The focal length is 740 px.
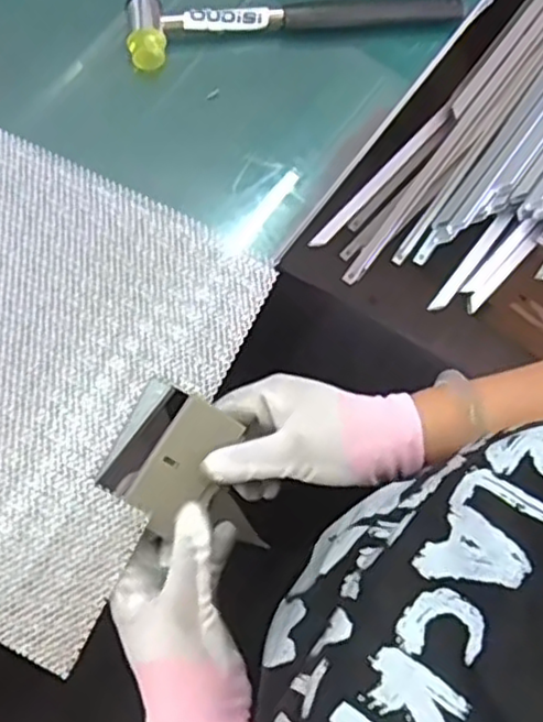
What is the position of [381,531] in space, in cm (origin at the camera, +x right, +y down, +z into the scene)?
(4.9, 7.7, 34.4)

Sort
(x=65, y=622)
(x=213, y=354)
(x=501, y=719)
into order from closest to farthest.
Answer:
(x=501, y=719), (x=65, y=622), (x=213, y=354)

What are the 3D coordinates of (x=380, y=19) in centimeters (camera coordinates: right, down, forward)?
(7.8, -24.8, 53.3)

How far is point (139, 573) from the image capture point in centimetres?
43.8

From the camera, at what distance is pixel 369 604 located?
309 mm

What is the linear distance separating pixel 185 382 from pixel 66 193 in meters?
0.15

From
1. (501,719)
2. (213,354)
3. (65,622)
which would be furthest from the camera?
(213,354)

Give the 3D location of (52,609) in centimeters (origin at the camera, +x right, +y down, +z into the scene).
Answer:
(-12.7, 14.3, 42.4)

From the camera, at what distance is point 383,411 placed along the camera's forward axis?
0.47m

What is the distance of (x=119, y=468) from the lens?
0.45m

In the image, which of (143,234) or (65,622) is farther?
(143,234)

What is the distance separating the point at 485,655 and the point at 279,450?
0.633 ft

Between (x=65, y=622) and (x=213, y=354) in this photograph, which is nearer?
(x=65, y=622)

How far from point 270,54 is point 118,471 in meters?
0.33

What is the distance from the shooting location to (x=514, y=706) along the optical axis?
26.0 cm

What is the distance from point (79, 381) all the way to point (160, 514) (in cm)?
9.6

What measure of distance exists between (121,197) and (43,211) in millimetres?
53

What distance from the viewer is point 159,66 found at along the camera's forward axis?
1.688 ft

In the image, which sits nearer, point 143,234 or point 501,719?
point 501,719

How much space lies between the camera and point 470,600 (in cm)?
28.8

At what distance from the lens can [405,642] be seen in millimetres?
291

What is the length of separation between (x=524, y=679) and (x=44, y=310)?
337 mm

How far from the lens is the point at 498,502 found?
0.30 m
